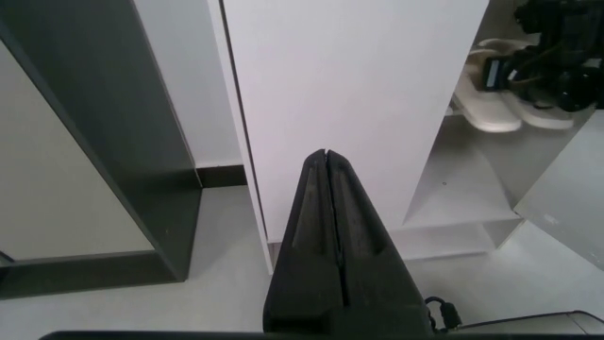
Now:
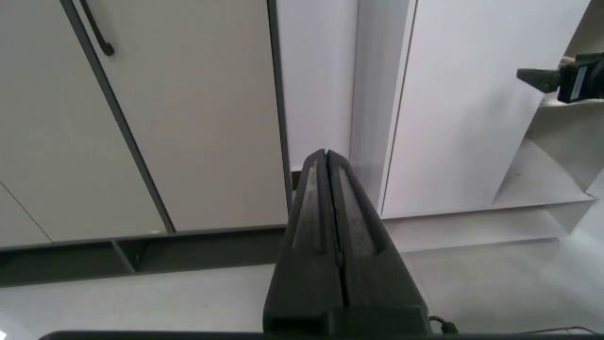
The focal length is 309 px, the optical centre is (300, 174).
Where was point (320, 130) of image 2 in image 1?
[220, 123]
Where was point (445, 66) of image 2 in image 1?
[295, 74]
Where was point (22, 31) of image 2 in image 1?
out of view
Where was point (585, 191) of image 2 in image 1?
[513, 208]
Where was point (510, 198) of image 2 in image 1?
[428, 215]
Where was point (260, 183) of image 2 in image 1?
[94, 212]
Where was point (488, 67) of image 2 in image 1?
[360, 75]
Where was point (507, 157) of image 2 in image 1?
[411, 179]
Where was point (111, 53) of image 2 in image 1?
out of view
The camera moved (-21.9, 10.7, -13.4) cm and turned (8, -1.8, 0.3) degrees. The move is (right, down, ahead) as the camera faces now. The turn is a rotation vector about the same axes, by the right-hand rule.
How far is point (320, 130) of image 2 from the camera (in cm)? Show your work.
Match in image 1: (220, 123)
Lens distortion: small
Without the rotation = (220, 123) rotated by (-8, 1.8, -0.3) degrees = (231, 167)
Shift in x = 231 - 320 = -89 px
Pixels from centre = 231 - 300 = -69 px
Depth = (focal length * move right - pixels from centre * move ahead) / shift = (309 * (-21.9) - (-69) * (-13.4)) / (-89) = (-6767.1 - 924.6) / (-89) = -7691.7 / (-89) = 86.4 cm
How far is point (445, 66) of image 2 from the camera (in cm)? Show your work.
Match in image 1: (295, 74)
Lens distortion: small
Without the rotation = (295, 74) rotated by (-8, 1.8, -0.3) degrees = (304, 120)
Shift in x = 304 - 445 = -141 px
Pixels from centre = 304 - 300 = 4 px
Depth = (focal length * move right - pixels from centre * move ahead) / shift = (309 * (-21.9) - 4 * (-13.4)) / (-141) = (-6767.1 - (-53.6)) / (-141) = -6713.5 / (-141) = 47.6 cm
